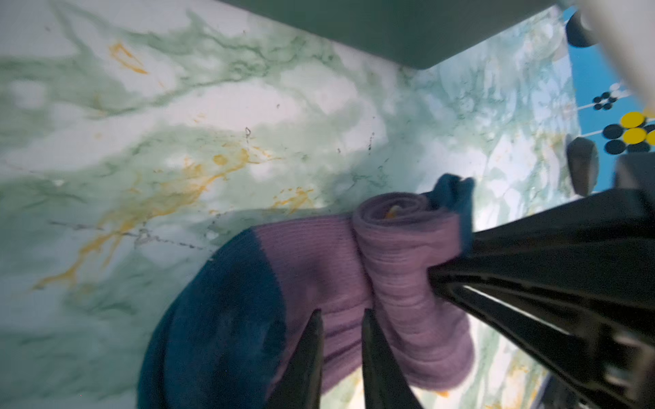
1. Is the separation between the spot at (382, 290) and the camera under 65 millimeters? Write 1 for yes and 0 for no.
0
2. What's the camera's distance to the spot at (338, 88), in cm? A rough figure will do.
14 centimeters
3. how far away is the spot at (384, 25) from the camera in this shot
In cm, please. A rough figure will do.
12 centimeters
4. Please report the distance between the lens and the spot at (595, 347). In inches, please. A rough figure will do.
3 inches
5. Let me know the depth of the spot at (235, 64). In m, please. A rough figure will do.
0.11 meters
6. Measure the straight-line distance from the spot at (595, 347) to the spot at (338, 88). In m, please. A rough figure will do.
0.15 meters
